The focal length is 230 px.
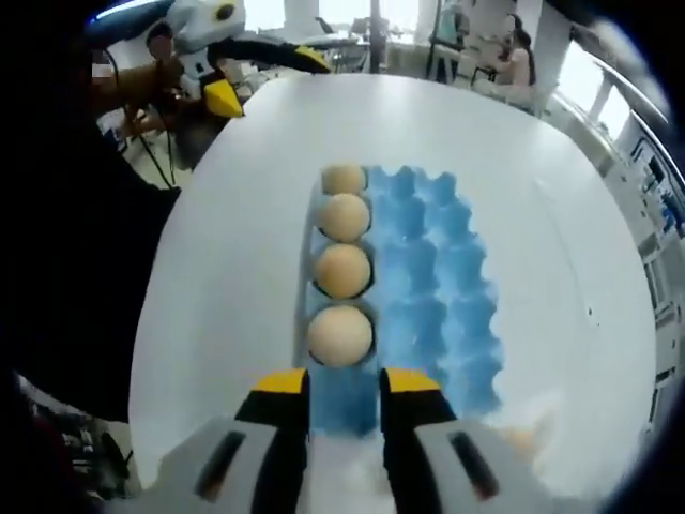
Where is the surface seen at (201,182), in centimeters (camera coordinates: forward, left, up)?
(26.9, 21.4, 12.1)

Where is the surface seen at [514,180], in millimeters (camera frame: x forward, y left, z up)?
(263, -267, 132)

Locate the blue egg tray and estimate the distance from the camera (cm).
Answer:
(434, 268), 16.2 cm

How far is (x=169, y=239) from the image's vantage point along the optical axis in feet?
0.74

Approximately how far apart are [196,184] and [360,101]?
345 mm

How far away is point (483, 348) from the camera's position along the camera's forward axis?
0.14 metres

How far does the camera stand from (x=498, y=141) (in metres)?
0.32

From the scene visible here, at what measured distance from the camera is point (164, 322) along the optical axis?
0.18 metres

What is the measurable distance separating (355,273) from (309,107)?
38.6 cm

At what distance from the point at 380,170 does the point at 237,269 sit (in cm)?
17.5

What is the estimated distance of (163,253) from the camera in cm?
21.6

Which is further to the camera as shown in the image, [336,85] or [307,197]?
[336,85]

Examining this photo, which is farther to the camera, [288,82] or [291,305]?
[288,82]

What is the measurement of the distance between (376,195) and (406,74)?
85.16 inches

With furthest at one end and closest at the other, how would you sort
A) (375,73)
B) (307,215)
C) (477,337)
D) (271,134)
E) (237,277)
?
(375,73), (271,134), (307,215), (237,277), (477,337)

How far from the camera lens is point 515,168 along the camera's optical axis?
27.9 centimetres

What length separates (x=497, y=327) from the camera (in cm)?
16.8

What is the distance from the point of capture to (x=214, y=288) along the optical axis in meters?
0.19
